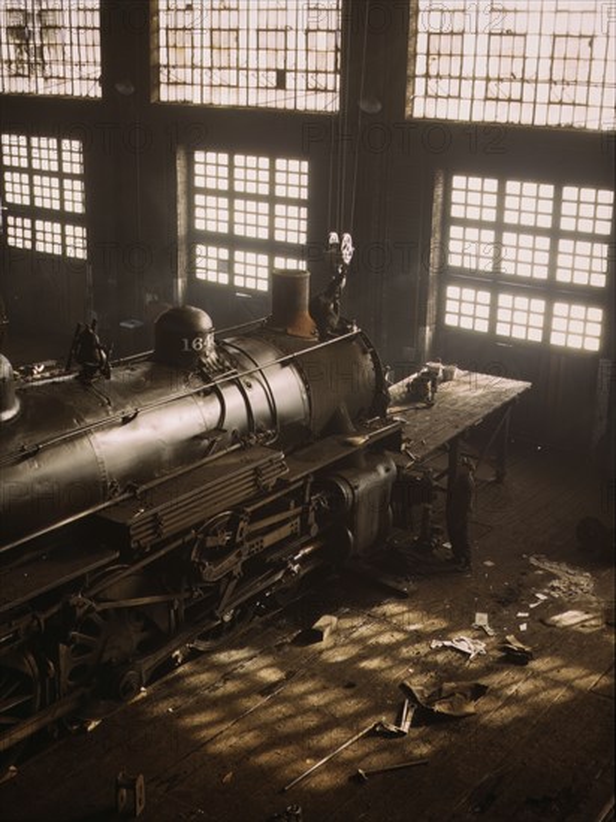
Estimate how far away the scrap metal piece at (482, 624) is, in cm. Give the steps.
Opposite edges: (486, 613), (486, 635)
Actual size ~ 21.1 cm
Size in pixels = 635 - 613 = 22 px
Focal length ~ 980 px
Depth = focal length * actual size / size in pixels = 980 * 21.1 / 22 = 939.9 cm
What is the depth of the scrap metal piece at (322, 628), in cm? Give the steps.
Opposite edges: (313, 640), (337, 616)
Actual size ~ 30.9 cm
Size in pixels = sqrt((337 - 313)**2 + (640 - 616)**2) = 34 px
Depth = focal length * actual size / size in pixels = 980 * 30.9 / 34 = 890.6 cm
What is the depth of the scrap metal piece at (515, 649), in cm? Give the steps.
Opposite edges: (501, 640), (530, 661)
Actual size ~ 32.0 cm
Size in pixels = sqrt((530 - 501)**2 + (661 - 640)**2) = 36 px
Depth = focal length * actual size / size in pixels = 980 * 32.0 / 36 = 871.1 cm
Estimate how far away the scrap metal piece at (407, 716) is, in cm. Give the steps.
Opposite edges: (408, 699), (402, 732)
Actual size ~ 26.7 cm
Size in pixels = sqrt((408 - 402)**2 + (732 - 699)**2) = 34 px
Depth = focal length * actual size / size in pixels = 980 * 26.7 / 34 = 769.6 cm
